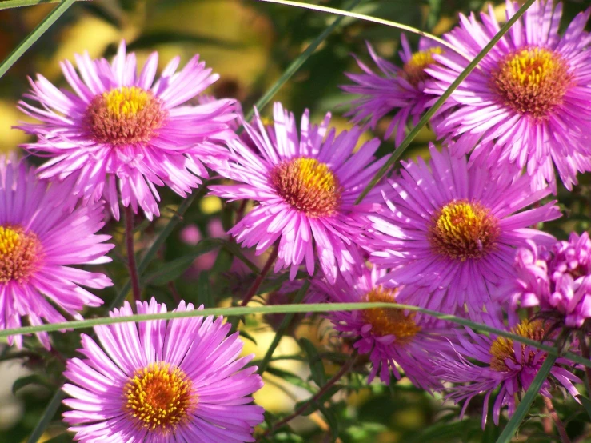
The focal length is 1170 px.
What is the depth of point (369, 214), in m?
0.213
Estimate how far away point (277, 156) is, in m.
0.227
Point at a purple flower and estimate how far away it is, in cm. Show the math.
Position in the image: (127, 129)
Edge pixels: (20, 127), (229, 132)
Apparent size = √((229 - 20)² + (132 - 127)²) = 209 px
Physical size ≈ 3.9 cm
Depth = focal length · physical size / apparent size = 1170 · 3.9 / 209 = 21.8 cm
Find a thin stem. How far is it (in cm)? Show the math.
Position in the image: (131, 253)
Edge pixels: (127, 206), (136, 301)
Apparent size = √((136 - 127)² + (301 - 206)²) = 95 px
Physical size ≈ 1.7 cm
Depth = focal length · physical size / apparent size = 1170 · 1.7 / 95 = 20.9 cm
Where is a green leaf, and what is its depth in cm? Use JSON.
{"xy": [313, 361], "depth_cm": 21.7}
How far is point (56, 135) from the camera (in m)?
0.208
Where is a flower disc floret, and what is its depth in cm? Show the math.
Position in the image: (125, 116)
Edge pixels: (84, 120), (167, 112)
Apparent size = √((167 - 84)² + (120 - 112)²) = 83 px
Physical size ≈ 1.6 cm
Depth = focal length · physical size / apparent size = 1170 · 1.6 / 83 = 22.6 cm
